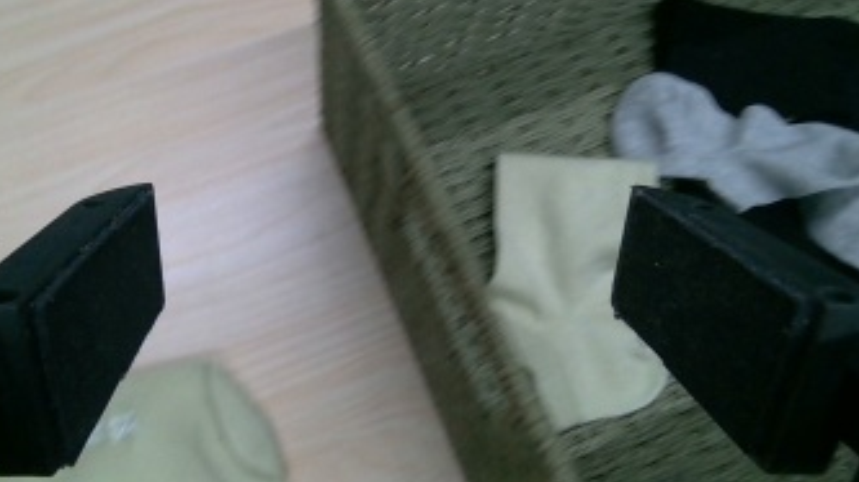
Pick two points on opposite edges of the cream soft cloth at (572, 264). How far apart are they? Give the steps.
Actual size: about 12.8 cm
Endpoints: (566, 159), (583, 422)
Apparent size = sqrt((583 - 566)^2 + (422 - 159)^2) = 264 px
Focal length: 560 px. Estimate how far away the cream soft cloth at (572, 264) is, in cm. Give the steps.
Distance from the camera = focal length * actual size / apparent size = 560 * 12.8 / 264 = 27.2 cm
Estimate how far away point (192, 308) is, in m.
0.277
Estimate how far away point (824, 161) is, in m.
0.285
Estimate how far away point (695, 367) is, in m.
0.083
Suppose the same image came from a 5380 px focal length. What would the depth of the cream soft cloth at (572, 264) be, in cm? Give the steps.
Distance from the camera = focal length * actual size / apparent size = 5380 * 12.8 / 264 = 260.8 cm
